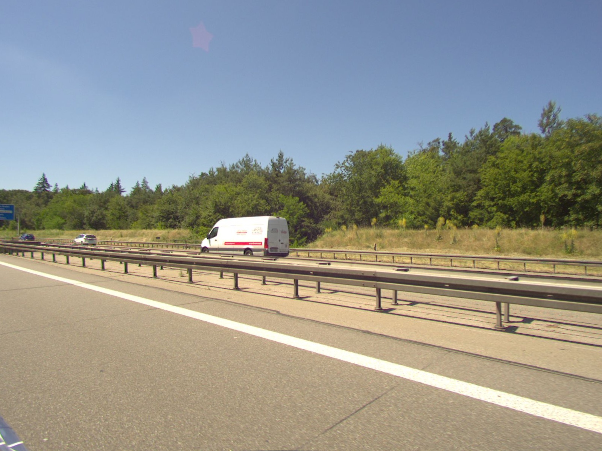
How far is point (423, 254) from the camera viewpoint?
28.1 metres

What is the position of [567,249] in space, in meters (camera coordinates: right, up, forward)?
(15.65, -1.36, 22.88)

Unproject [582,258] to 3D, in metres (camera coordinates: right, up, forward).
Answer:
(16.02, -1.85, 22.22)

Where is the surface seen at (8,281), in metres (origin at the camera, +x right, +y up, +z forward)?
(-9.23, -1.73, 11.42)

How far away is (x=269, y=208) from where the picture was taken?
59.9 m

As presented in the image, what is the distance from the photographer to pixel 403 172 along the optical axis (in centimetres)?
4986

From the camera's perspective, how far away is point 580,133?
1312 inches

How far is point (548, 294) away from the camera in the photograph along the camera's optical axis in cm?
517

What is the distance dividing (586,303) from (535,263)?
61.8ft

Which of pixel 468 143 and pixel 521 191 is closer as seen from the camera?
pixel 521 191

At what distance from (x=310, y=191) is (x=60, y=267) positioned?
189ft

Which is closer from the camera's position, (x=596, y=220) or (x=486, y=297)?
(x=486, y=297)

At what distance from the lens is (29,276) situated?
13120 millimetres

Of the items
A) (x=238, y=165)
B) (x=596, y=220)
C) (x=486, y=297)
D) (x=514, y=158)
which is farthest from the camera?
(x=238, y=165)

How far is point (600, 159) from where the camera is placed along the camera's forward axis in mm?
32635

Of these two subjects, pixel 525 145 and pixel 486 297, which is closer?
pixel 486 297

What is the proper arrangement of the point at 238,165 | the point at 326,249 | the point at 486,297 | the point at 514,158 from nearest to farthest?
1. the point at 486,297
2. the point at 326,249
3. the point at 514,158
4. the point at 238,165

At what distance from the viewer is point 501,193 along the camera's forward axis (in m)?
36.3

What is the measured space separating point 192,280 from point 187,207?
61.1m

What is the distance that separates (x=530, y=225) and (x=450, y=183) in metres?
9.97

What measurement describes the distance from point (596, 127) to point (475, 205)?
11994 millimetres

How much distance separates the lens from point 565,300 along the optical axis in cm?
506

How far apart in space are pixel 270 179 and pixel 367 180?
69.7ft
